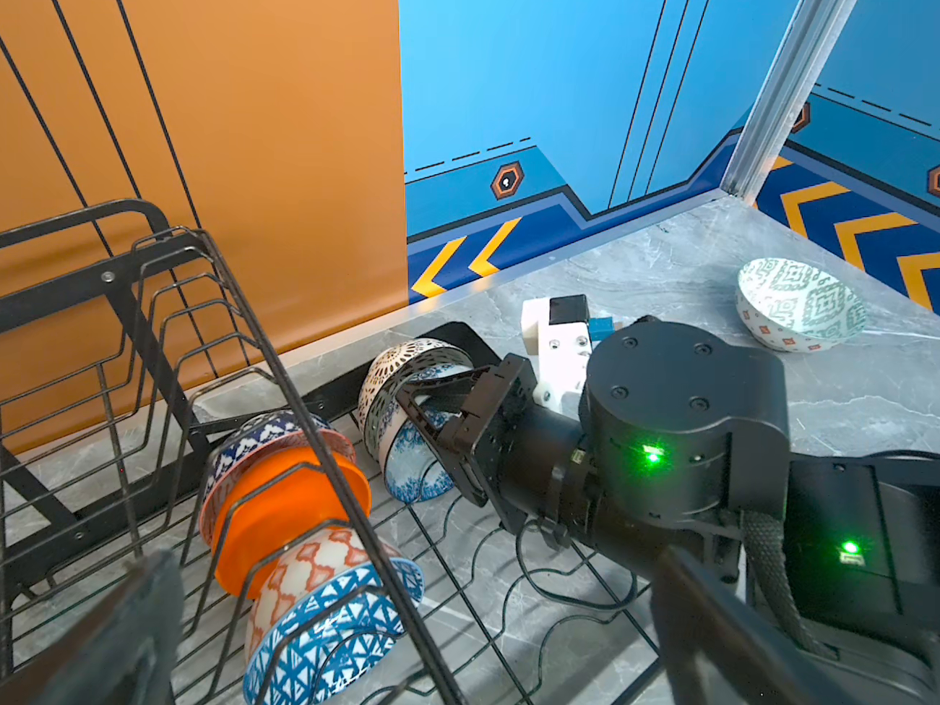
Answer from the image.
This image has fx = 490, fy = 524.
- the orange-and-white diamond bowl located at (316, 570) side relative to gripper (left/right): Left
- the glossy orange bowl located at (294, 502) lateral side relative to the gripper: Left
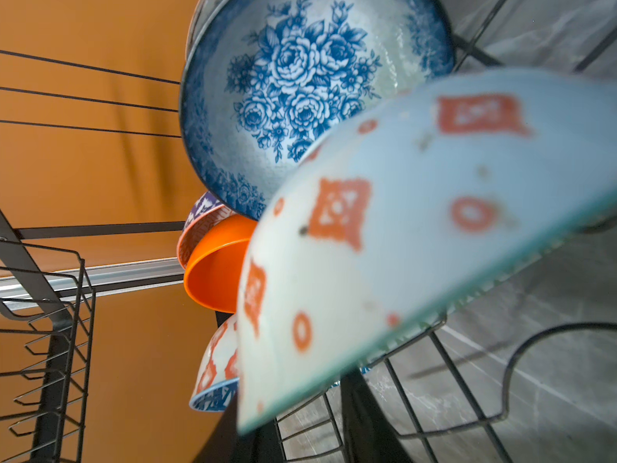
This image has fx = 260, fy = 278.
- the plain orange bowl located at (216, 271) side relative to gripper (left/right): Left
